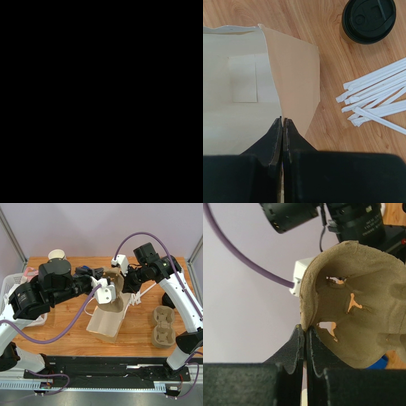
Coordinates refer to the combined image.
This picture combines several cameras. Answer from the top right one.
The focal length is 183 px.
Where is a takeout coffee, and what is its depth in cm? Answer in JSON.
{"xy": [367, 19], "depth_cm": 30.1}
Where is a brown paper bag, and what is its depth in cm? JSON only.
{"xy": [232, 84], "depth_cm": 39.7}
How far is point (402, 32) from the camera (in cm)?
39.6
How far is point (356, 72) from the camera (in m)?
0.416
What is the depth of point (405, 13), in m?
0.391
